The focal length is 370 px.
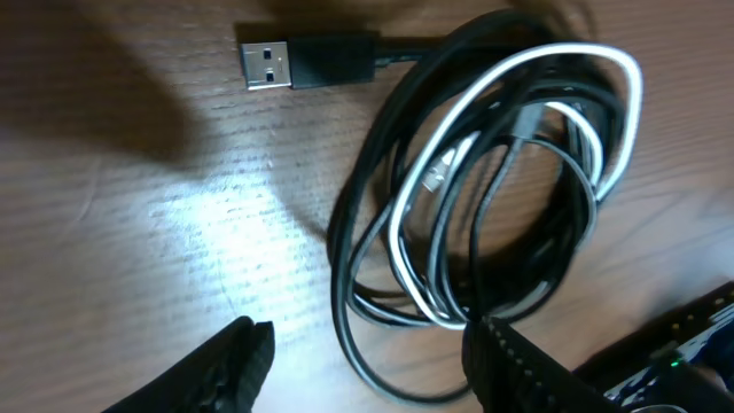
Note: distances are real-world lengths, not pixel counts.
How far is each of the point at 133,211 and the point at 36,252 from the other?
0.028 meters

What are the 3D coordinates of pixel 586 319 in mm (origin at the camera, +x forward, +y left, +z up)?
(323, -189, -99)

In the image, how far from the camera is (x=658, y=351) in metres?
0.407

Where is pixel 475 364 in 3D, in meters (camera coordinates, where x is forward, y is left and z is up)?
(0.097, -0.028, -0.041)

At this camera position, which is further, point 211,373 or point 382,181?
point 382,181

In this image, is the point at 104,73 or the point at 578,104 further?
the point at 578,104

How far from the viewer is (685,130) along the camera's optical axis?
23.7cm

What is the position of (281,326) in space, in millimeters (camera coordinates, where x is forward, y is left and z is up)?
(164, 39, -53)

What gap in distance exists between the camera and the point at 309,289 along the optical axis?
0.525ft

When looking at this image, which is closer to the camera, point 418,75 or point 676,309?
point 418,75

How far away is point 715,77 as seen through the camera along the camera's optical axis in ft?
0.725

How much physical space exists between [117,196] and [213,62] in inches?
1.90

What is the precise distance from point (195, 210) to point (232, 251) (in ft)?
0.070

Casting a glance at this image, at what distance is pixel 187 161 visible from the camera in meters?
0.112

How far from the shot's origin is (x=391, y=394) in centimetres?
22.6

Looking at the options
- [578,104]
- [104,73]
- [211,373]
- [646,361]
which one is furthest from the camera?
[646,361]

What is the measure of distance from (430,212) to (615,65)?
114 mm

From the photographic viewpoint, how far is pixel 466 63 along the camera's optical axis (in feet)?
0.438

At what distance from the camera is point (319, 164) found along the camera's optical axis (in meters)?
0.133

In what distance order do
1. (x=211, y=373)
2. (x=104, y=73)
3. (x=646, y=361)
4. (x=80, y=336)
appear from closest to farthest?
1. (x=211, y=373)
2. (x=104, y=73)
3. (x=80, y=336)
4. (x=646, y=361)

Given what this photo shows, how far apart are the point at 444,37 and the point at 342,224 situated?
7.6cm

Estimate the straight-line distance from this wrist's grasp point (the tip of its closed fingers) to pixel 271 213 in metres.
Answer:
0.060

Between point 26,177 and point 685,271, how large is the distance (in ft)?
1.671

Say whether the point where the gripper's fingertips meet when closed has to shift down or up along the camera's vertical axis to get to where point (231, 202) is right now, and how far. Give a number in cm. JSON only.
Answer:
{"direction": "up", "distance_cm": 3.5}

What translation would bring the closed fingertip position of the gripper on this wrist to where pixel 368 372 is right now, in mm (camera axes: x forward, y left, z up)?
(107, 0, -56)

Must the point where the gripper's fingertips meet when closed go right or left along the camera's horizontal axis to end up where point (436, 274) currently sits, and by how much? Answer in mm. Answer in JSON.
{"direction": "right", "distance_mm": 29}

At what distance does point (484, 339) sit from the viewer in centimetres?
8.9
